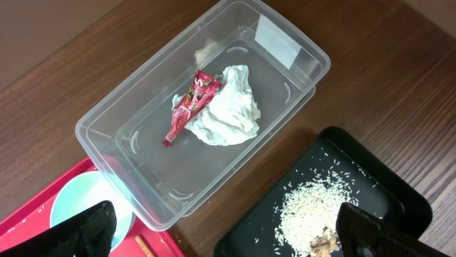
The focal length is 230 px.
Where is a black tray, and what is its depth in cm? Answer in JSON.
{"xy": [390, 200], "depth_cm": 36.1}
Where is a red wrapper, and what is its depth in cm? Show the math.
Pixel: (204, 86)
Endpoints: (164, 145), (210, 76)
Span in the image = √((210 − 164)² + (145 − 76)²) = 83 px
True span ≈ 13.7 cm
Depth = focal length × true span / span in the image = 230 × 13.7 / 83 = 38.0 cm
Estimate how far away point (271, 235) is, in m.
0.35
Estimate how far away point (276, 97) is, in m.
0.41
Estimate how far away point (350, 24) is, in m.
0.45
